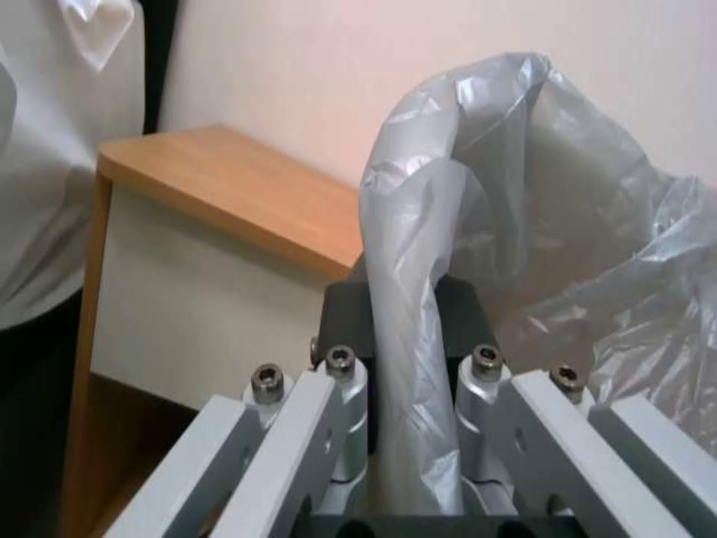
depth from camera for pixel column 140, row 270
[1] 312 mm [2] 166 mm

[1]

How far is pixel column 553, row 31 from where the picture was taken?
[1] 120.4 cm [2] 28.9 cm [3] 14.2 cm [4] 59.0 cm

[4]

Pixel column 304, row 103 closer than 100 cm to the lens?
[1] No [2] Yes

[2]

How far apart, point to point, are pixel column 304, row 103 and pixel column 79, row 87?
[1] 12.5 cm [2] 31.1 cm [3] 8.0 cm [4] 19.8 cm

[2]

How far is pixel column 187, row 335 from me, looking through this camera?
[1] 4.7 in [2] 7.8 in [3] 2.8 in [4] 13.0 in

[4]

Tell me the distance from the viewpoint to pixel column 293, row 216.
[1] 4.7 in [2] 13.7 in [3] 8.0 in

[2]

